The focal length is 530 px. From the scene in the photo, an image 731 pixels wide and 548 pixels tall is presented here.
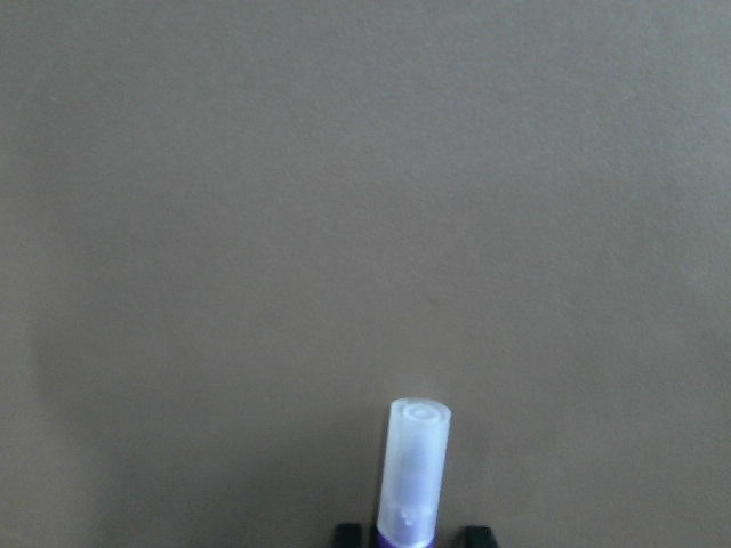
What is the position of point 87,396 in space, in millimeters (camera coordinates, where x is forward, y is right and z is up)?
(142, -75, -34)

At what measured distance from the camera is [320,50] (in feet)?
0.417

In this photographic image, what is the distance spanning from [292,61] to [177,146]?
3.5 centimetres

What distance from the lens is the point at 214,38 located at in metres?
0.126

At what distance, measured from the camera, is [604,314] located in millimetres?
141

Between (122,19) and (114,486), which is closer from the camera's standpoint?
(122,19)

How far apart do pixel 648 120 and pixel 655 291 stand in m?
0.044

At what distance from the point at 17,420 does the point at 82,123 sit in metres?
0.082

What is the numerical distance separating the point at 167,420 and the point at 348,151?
0.286 ft

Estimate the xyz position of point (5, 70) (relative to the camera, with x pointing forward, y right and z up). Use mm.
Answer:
(126, -87, 49)

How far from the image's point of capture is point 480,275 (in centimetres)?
13.8

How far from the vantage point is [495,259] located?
0.451 ft

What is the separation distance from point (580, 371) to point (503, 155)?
2.44 inches

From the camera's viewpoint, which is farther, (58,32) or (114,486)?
(114,486)

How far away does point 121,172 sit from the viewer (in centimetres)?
13.1

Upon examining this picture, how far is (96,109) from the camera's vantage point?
129mm

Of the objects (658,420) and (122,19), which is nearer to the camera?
(122,19)

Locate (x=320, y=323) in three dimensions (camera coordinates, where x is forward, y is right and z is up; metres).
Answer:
(0.139, -0.012, -0.014)

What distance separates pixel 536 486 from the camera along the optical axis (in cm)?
14.9

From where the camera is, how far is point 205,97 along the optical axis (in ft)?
0.422
